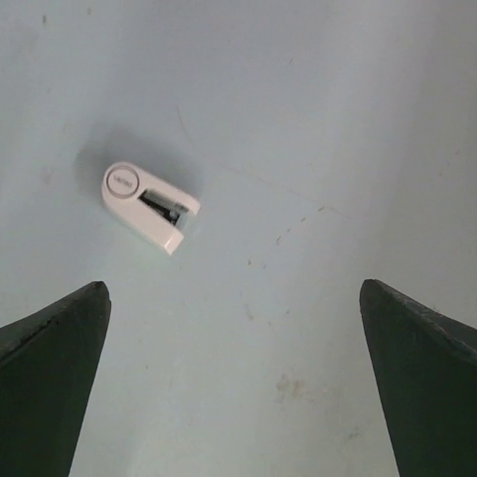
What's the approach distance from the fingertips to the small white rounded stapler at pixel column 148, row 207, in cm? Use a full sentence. In the pointing direction, the distance still to close between the jaws and the small white rounded stapler at pixel column 148, row 207 is 11.7 cm.
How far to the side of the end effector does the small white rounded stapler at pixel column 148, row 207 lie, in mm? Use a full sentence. The horizontal offset in the image from the tool tip to the small white rounded stapler at pixel column 148, row 207 is 59 mm to the left.
